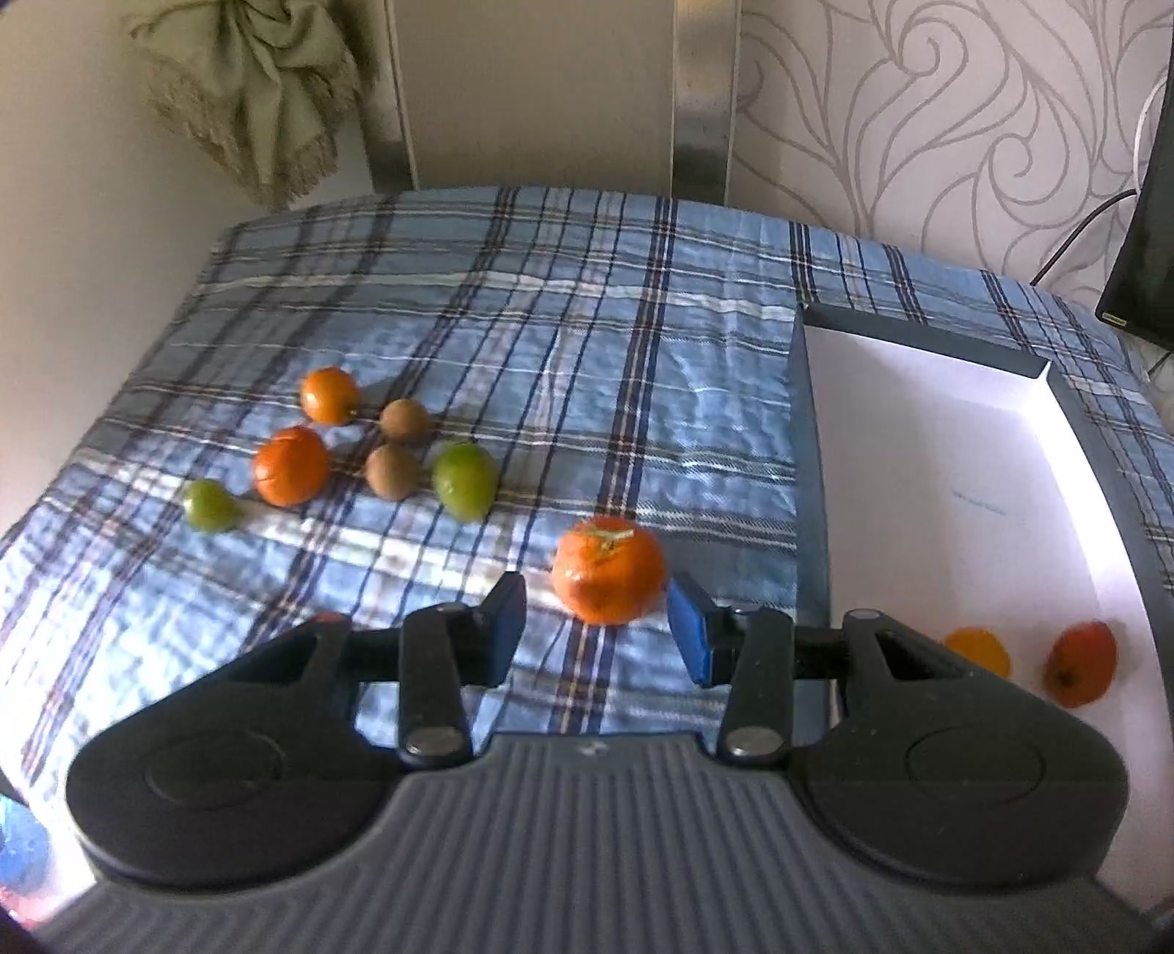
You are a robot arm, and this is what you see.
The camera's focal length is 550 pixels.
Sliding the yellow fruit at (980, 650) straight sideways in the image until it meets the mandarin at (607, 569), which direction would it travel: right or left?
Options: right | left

left

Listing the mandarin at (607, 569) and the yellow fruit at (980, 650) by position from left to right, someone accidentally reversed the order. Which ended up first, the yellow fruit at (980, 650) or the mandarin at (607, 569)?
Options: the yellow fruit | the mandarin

the yellow fruit

